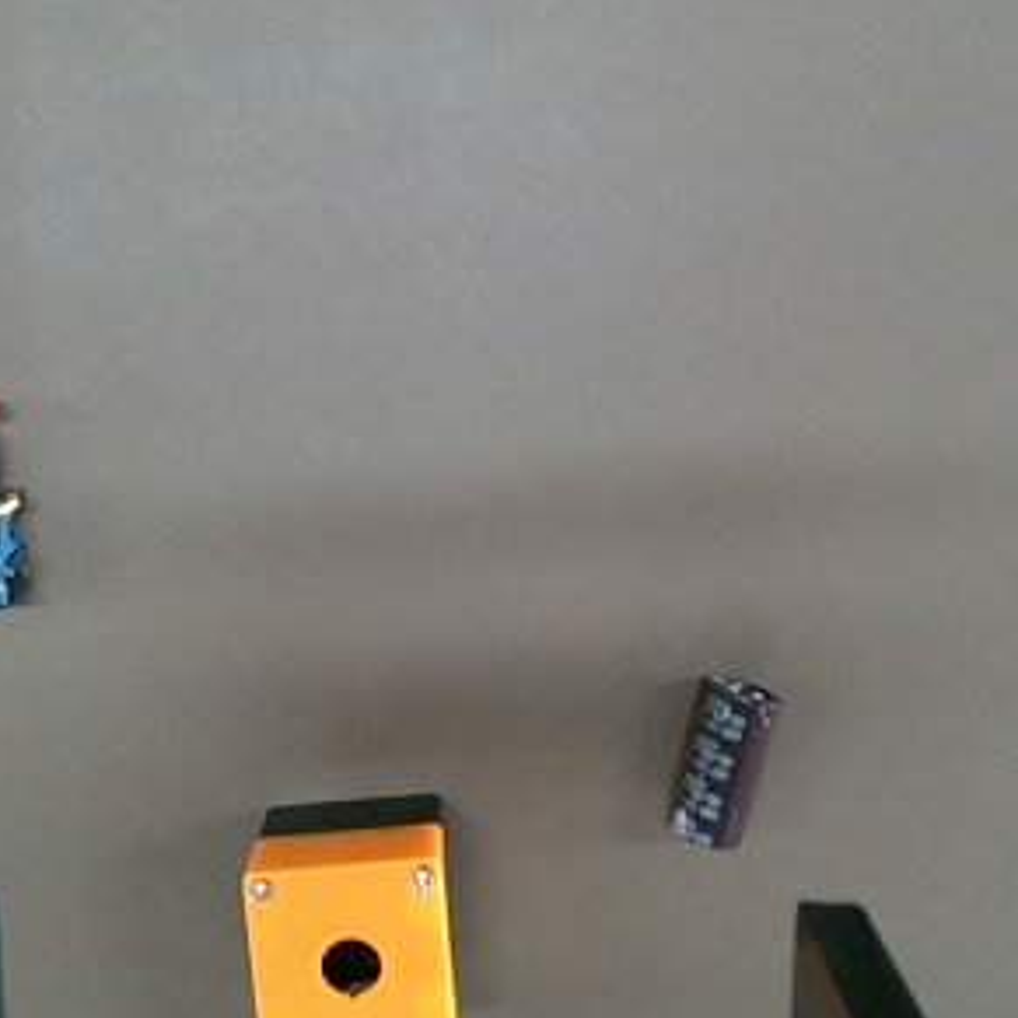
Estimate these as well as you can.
In a selfie-style mirrored version of this photo, is the black cylinder near (732, 757) on the left side? yes
Which way should the black cylinder near (732, 757) slide to reach the nearer side edge of the photo, left or right? right
